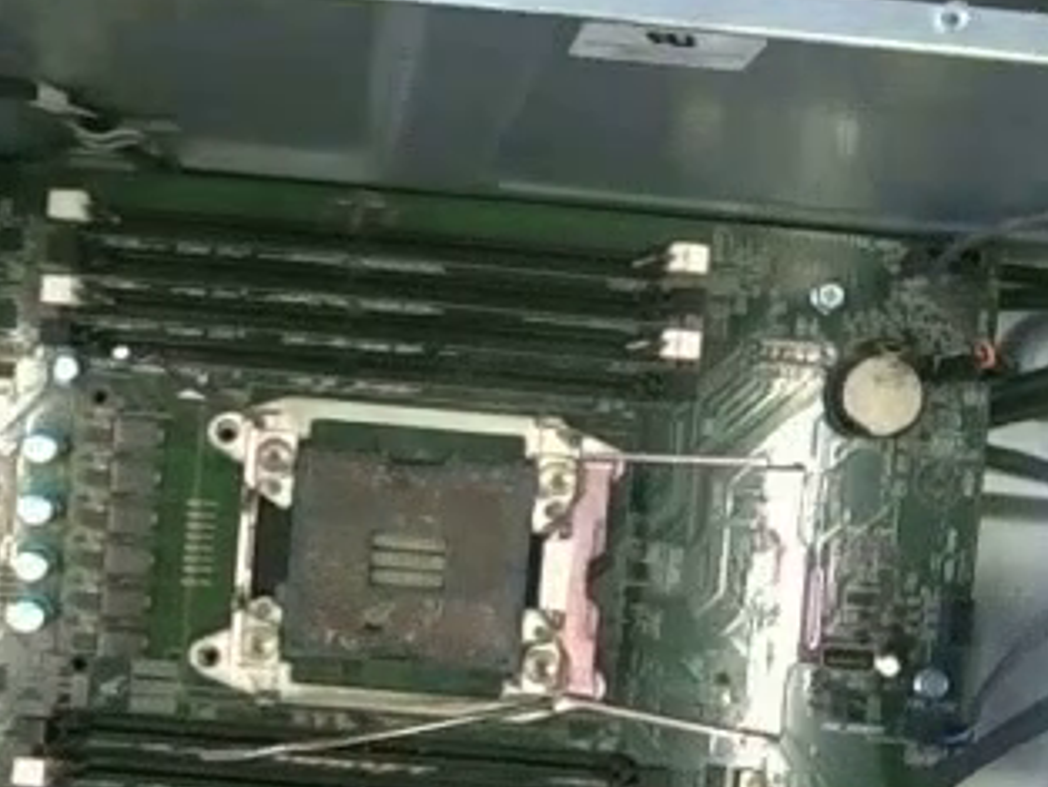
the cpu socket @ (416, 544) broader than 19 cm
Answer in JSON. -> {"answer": false}
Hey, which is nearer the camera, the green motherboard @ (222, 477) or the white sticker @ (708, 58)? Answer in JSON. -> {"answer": "white sticker"}
